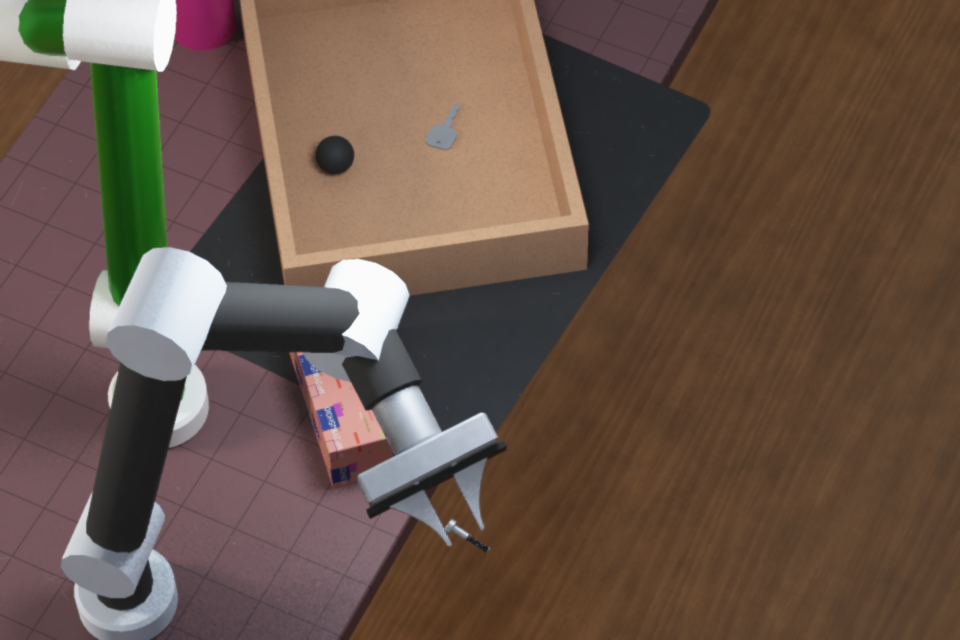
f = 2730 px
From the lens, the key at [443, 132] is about 2.82 meters away.
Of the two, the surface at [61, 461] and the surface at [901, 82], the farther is the surface at [901, 82].
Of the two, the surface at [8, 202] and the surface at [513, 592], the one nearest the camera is the surface at [8, 202].
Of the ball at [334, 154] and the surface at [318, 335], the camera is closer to the surface at [318, 335].
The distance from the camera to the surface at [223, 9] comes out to 2.86 meters.
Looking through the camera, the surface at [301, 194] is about 2.78 meters away.
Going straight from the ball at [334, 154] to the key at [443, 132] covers 0.13 meters.
